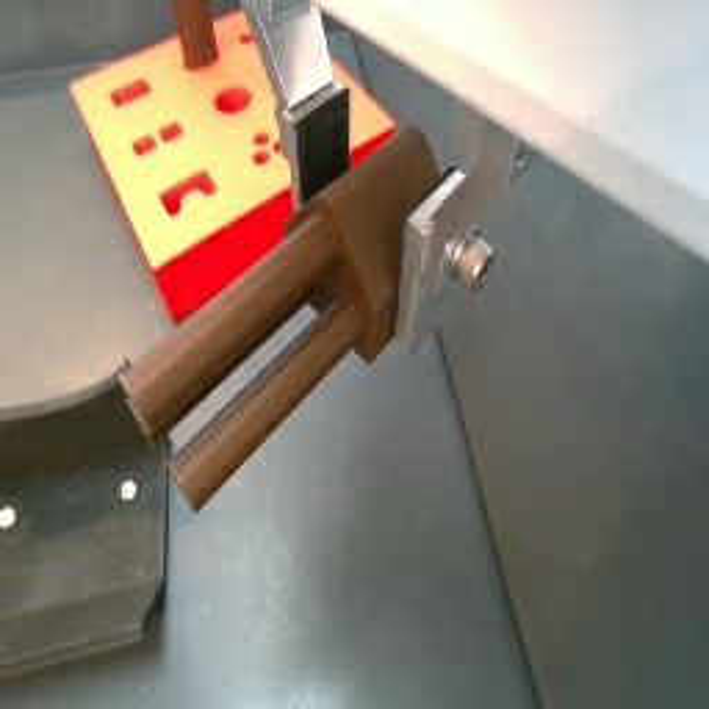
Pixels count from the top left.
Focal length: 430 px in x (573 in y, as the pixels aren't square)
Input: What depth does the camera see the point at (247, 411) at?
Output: Its depth is about 10.8 cm.
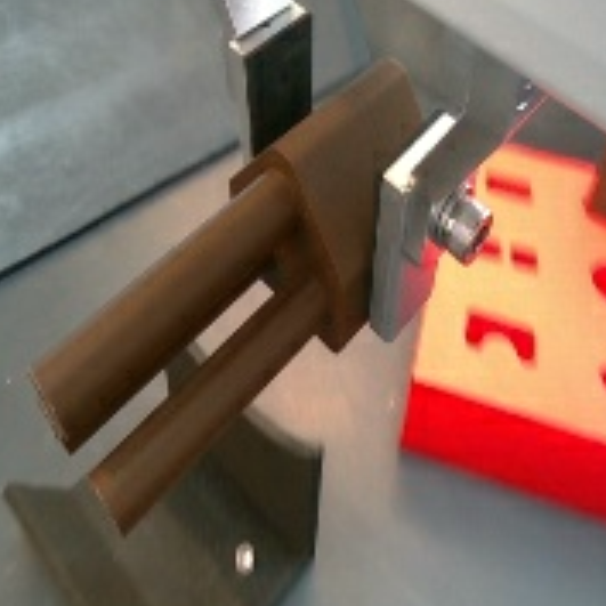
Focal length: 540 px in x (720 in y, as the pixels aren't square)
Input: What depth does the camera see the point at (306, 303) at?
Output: Its depth is about 12.9 cm.
